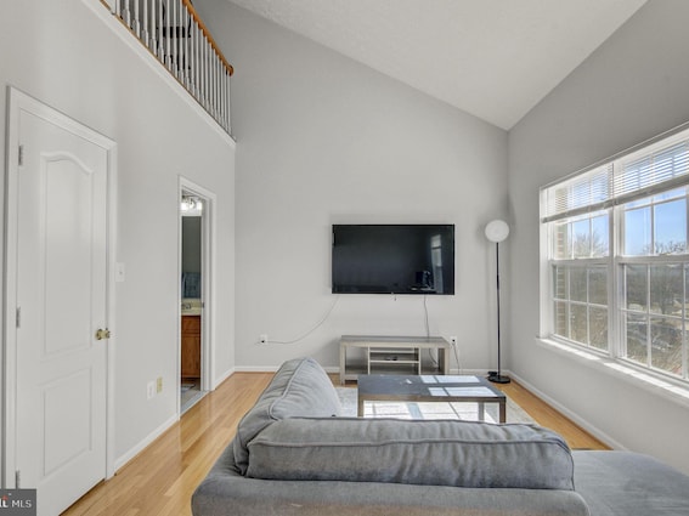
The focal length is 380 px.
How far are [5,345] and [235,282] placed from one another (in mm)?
2968

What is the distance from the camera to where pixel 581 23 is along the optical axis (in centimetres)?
266

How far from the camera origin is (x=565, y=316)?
11.4 ft

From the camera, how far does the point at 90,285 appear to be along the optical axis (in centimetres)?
215

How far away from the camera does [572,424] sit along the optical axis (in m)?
3.09

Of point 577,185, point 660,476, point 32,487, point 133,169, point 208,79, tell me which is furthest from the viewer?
point 208,79

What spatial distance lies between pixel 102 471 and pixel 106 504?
0.86ft

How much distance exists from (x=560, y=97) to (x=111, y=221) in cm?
368

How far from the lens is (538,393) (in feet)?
12.3

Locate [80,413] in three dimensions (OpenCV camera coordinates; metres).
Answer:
(-1.46, 0.86, 2.07)

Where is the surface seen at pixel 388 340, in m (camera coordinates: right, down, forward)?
(0.49, 0.93, 4.24)

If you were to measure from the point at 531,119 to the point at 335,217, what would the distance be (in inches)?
91.4

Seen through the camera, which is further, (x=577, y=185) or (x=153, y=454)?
(x=577, y=185)

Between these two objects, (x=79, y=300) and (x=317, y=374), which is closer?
(x=317, y=374)

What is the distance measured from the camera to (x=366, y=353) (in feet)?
14.7

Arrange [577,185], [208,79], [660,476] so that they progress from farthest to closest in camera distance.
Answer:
[208,79] → [577,185] → [660,476]

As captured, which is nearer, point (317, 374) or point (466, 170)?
point (317, 374)

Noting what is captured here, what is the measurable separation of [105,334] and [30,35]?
157 cm

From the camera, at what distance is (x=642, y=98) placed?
240 centimetres

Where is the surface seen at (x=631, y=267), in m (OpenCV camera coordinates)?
(1.99, 0.07, 2.63)

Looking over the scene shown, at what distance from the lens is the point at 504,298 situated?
4.47 meters

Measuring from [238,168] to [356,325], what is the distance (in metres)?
2.40

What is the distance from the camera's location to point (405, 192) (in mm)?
4534
